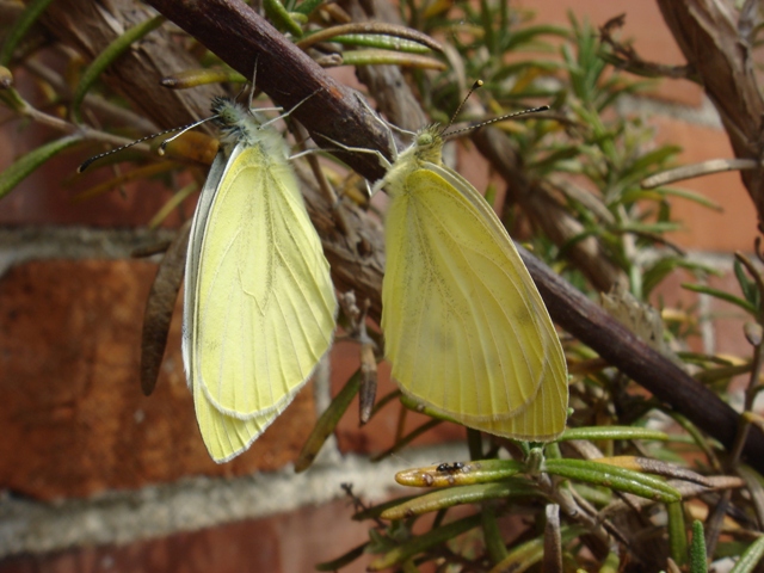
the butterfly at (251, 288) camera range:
82 mm.
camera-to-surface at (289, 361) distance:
80 mm.
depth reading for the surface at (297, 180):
77 mm.
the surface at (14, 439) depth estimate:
94 mm.
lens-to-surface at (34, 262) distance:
97 mm.
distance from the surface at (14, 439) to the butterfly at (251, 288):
30 mm.
